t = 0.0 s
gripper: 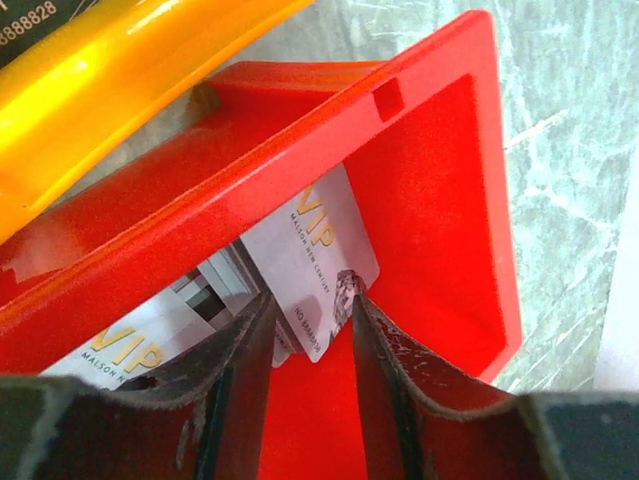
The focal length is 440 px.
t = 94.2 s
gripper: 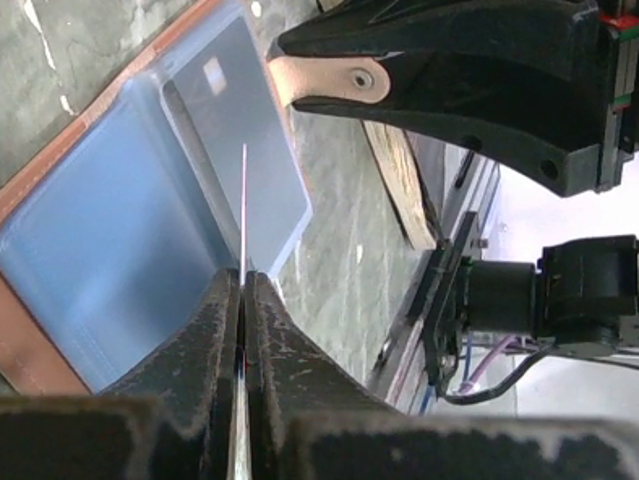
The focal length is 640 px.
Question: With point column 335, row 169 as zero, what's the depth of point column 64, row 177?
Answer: roughly -17.8 cm

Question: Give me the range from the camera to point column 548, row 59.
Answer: roughly 19.8 cm

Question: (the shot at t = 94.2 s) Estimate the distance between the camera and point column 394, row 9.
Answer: roughly 23.9 cm

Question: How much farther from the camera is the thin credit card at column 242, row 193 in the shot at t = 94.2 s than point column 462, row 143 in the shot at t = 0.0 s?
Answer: 10.3 cm

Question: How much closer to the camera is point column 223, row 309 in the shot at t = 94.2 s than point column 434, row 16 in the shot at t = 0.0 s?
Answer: 7.3 cm

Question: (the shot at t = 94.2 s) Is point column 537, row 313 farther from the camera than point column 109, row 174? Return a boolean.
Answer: true

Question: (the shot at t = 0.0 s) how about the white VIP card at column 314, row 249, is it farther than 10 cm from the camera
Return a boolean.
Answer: true

